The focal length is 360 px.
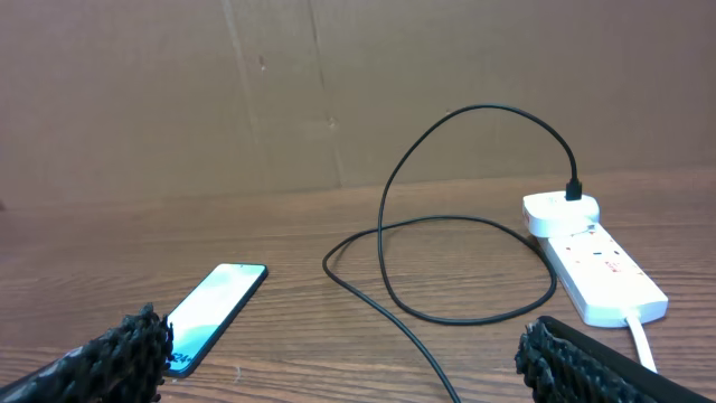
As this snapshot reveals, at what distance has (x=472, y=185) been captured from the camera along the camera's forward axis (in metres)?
0.587

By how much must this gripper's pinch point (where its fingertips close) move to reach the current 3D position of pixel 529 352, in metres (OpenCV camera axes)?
(0.047, 0.005, 0.001)

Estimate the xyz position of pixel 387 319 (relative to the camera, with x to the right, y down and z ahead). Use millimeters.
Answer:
(32, 115, 350)

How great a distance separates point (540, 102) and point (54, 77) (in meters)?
0.864

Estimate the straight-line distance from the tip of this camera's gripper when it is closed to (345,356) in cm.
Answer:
24.7

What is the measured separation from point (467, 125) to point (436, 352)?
0.382 meters

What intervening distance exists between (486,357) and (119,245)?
575mm

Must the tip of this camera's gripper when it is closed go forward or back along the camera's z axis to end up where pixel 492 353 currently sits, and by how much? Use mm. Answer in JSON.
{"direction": "forward", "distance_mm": 203}

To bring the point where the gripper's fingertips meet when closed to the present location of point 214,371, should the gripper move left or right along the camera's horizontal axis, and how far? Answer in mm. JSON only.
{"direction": "left", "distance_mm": 127}

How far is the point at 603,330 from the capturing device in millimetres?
300

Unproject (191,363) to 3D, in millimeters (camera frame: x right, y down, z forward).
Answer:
(-148, 149, 329)

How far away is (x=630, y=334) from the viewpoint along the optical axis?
292mm

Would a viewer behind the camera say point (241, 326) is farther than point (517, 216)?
No

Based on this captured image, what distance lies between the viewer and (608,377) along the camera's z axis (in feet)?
0.223

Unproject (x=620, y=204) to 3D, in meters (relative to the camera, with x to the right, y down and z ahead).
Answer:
(0.345, 0.006, 0.468)

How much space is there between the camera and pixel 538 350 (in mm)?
92

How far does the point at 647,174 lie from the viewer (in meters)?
0.531

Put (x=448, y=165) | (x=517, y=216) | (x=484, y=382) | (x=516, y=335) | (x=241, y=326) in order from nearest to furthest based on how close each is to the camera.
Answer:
(x=484, y=382) → (x=516, y=335) → (x=241, y=326) → (x=517, y=216) → (x=448, y=165)

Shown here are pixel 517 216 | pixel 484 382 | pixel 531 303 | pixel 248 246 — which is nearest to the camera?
pixel 484 382

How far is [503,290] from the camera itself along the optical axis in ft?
1.185

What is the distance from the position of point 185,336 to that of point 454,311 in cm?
26.7

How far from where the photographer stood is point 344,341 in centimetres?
33.4

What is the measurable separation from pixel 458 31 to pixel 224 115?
41.4cm

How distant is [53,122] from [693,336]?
101.0cm

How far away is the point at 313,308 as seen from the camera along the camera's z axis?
381 millimetres

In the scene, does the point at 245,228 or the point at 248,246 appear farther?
the point at 245,228

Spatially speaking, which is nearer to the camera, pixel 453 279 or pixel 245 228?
pixel 453 279
